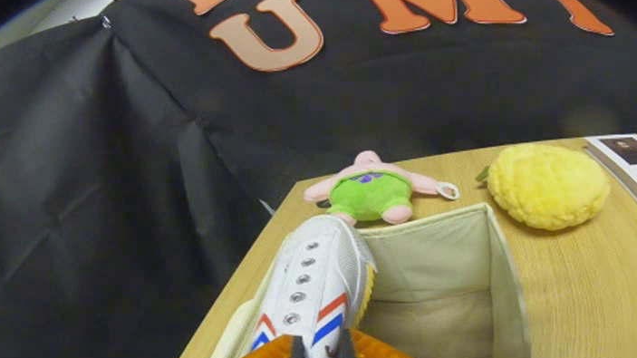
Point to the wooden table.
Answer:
(601, 319)

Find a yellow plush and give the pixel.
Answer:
[546, 186]

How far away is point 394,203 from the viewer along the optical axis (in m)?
0.319

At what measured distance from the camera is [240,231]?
70.9 cm

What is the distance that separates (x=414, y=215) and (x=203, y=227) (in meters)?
0.580

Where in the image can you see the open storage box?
(501, 292)

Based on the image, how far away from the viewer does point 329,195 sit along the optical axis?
0.367m

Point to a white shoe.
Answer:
(311,301)

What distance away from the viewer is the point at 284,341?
0.353 ft

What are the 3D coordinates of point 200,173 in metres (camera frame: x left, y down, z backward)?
(0.343, -0.025, -0.657)

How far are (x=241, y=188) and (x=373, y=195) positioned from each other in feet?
1.711

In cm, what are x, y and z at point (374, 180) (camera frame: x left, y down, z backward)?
(-7.8, 0.1, -33.1)

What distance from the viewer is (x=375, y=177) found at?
33.3 centimetres

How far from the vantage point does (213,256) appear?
0.653m

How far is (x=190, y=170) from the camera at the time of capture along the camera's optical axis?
2.116ft

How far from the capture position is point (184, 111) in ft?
2.032
